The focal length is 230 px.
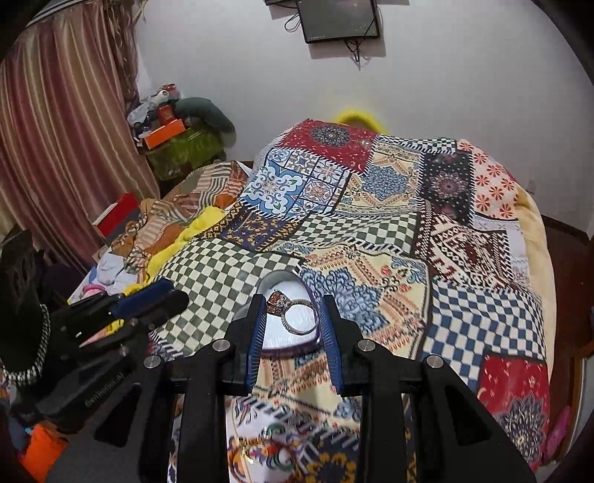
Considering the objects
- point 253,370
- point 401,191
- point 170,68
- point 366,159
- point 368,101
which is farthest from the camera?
point 170,68

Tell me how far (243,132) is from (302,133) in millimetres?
1106

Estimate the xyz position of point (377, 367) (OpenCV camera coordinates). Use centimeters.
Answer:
(2.8, 3.9, 6.2)

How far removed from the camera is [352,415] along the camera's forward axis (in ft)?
0.49

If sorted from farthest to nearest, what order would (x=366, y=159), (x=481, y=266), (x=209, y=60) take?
(x=209, y=60) > (x=366, y=159) > (x=481, y=266)

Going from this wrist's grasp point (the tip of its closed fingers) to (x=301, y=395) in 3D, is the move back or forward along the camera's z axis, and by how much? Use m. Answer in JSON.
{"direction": "forward", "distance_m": 0.043}

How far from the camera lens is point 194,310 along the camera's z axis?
290 mm

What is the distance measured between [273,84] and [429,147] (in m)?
1.08

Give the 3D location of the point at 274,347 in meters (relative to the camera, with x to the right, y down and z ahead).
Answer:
(-0.015, 0.102, 0.214)

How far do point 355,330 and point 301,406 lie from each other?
0.436ft

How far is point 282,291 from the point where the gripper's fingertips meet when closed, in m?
0.14

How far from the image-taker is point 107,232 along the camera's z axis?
903 millimetres

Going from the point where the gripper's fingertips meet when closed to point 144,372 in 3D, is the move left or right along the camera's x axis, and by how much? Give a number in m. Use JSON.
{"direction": "left", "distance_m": 0.050}

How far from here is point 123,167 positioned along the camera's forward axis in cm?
133.8

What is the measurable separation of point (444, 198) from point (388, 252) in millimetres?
283

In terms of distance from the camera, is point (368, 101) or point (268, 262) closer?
point (268, 262)

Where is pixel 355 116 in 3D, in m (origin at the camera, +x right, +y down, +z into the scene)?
(0.369, -0.724, 1.106)

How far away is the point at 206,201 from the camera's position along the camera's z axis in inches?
35.76

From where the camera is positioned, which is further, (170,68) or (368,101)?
(170,68)

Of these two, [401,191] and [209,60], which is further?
[209,60]

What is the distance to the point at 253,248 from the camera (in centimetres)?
36.0

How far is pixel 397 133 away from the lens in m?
1.09

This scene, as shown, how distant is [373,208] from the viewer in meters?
0.43

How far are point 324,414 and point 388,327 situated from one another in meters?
0.10

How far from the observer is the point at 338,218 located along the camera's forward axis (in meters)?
0.42

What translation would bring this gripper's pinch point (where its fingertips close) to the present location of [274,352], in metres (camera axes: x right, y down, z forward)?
(-0.017, 0.075, 0.093)

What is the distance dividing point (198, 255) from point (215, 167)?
0.79 metres
